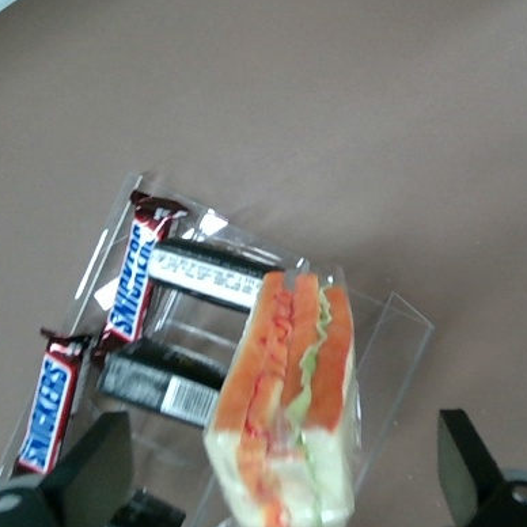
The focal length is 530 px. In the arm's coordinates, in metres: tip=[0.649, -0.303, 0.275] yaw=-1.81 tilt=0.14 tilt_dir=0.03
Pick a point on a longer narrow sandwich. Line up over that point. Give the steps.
Longer narrow sandwich: at (281, 428)
Spot straight below the gripper: (305, 364)
Offset right in the image ≈ -0.007 m
Offset up in the image ≈ -0.017 m
Image right, in the arm's axes = (cos(yaw), sin(yaw)) = (cos(-1.81), sin(-1.81)) = (-0.237, -0.972)
Image up, in the arm's axes = (-sin(yaw), cos(yaw)) = (0.972, -0.237)
Move = offset right * image right + offset up * image up = -0.007 * (-0.237, -0.972) + (-0.017) * (0.972, -0.237) = (-0.015, 0.011) m
Goal = tip + move = (0.649, -0.303) + (-0.015, 0.011) = (0.634, -0.292) m
Distance to move = sqrt((-0.015)^2 + 0.011^2) = 0.019 m
Lined up before moving (within 0.02 m)? 0.019 < 0.02, so yes
